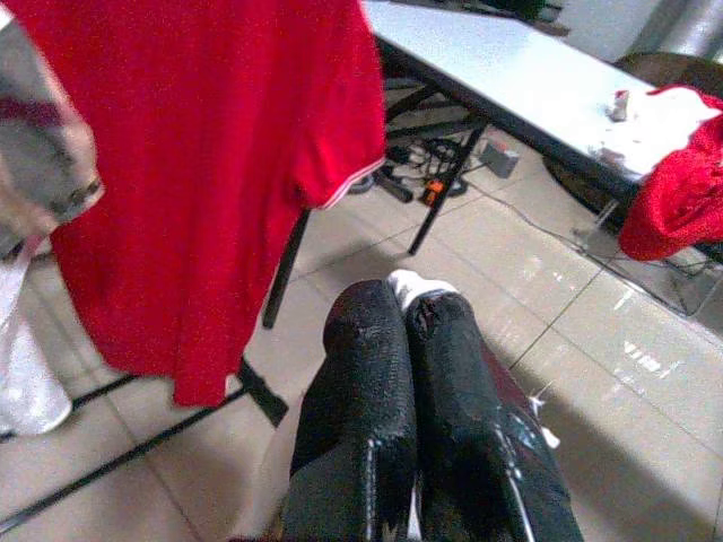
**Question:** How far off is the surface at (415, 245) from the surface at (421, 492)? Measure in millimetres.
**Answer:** about 1374 mm

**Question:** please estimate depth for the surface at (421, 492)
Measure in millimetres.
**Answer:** about 64 mm

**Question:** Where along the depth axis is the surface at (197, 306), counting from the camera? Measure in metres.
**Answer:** about 0.586 m

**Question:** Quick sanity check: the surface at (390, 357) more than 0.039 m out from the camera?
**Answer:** yes

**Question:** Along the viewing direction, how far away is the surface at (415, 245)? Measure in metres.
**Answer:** about 1.426 m

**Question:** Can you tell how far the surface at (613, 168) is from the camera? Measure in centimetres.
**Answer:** about 43.1 cm

